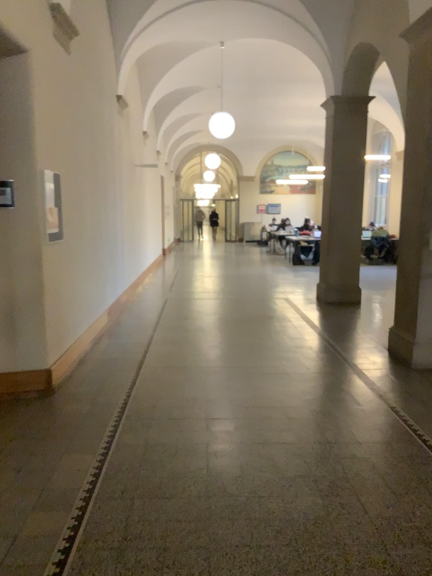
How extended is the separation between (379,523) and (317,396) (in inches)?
64.1

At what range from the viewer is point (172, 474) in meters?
2.85

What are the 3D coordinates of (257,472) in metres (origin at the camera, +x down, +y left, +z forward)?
(1.07, -0.24, 2.88)

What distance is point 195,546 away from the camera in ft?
7.44

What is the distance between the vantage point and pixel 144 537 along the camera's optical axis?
7.62 ft

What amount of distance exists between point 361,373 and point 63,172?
3245mm

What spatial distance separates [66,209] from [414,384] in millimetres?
3442

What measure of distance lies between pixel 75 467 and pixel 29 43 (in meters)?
3.03

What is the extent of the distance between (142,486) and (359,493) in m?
1.18

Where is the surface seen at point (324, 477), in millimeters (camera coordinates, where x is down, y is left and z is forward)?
(1080, -620, 2839)

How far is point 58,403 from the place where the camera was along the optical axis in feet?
12.7

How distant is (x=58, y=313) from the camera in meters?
4.27

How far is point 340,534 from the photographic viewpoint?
2.35 m

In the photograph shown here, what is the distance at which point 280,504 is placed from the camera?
8.45 feet

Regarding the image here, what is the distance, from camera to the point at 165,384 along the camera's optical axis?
4.28 m

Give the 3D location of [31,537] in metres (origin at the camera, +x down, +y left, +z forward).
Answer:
(1.15, 0.85, 2.31)

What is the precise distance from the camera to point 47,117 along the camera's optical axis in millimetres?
3914

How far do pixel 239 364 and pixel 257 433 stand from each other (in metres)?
1.46
